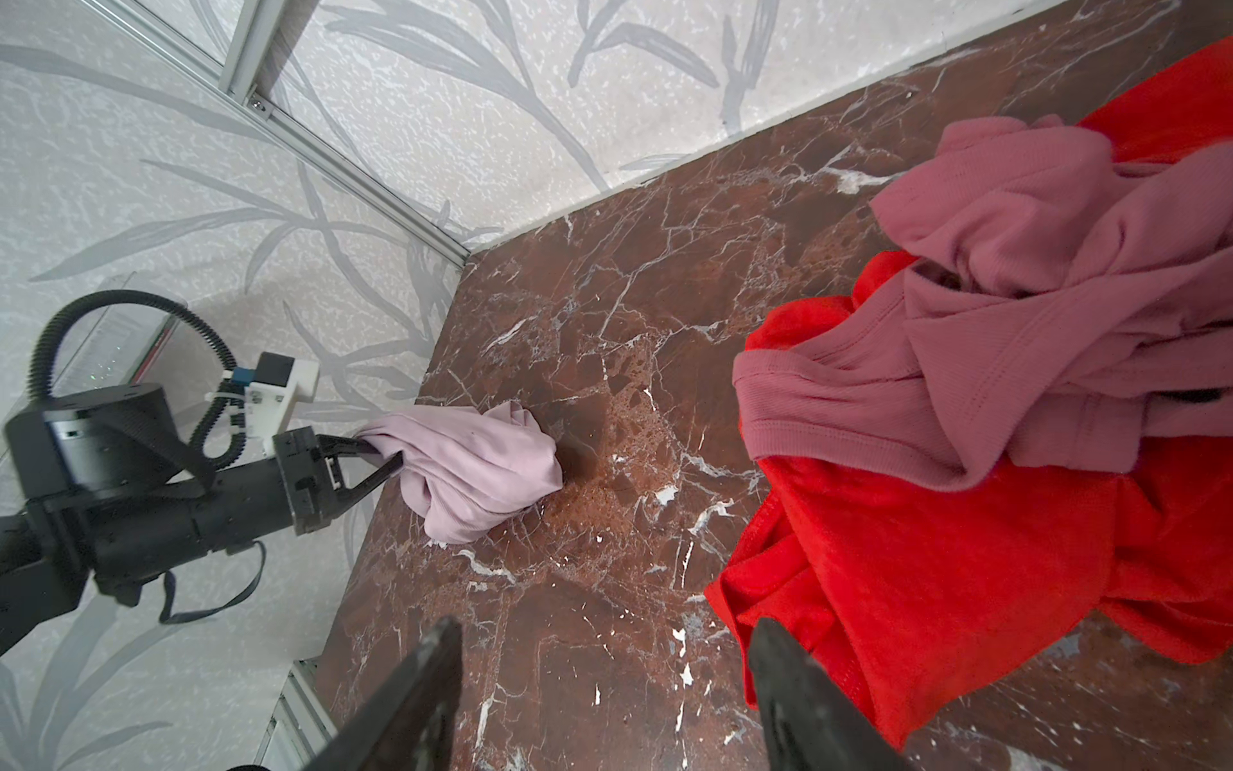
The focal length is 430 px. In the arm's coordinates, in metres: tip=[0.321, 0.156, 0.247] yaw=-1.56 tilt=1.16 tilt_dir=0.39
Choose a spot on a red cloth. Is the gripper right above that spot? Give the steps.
Red cloth: pixel (922, 587)
Where the gripper would land: (837, 657)
Offset right in the picture: about 0.048 m
Offset up in the picture: about 0.024 m
Picture right, in the arm's axes = (cos(yaw), sin(yaw)) = (cos(-1.56), sin(-1.56)) = (0.011, -1.000)
Picture up, in the arm's axes = (-sin(yaw), cos(yaw)) = (1.000, 0.011)
Move = offset right * picture right + offset up * picture up = 0.048 * (0.011, -1.000) + 0.024 * (1.000, 0.011) = (0.025, -0.048) m
Target = tip + move = (0.321, 0.156) + (0.025, -0.048) = (0.346, 0.108) m
Distance to move = sqrt(0.025^2 + (-0.048)^2) = 0.054 m
Lined up (within 0.02 m)? 0.054 >= 0.02, so no
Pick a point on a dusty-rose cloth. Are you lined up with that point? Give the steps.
Dusty-rose cloth: pixel (1059, 311)
Where the gripper would land: (837, 657)
Offset right in the picture: about 0.129 m
Offset up in the picture: about 0.113 m
Picture right, in the arm's axes = (cos(yaw), sin(yaw)) = (cos(-1.56), sin(-1.56)) = (0.011, -1.000)
Picture up, in the arm's axes = (-sin(yaw), cos(yaw)) = (1.000, 0.011)
Move = offset right * picture right + offset up * picture up = 0.129 * (0.011, -1.000) + 0.113 * (1.000, 0.011) = (0.114, -0.128) m
Target = tip + move = (0.321, 0.156) + (0.114, -0.128) = (0.435, 0.028) m
Distance to move = sqrt(0.114^2 + (-0.128)^2) = 0.171 m
Lined up (within 0.02 m)? 0.171 >= 0.02, so no
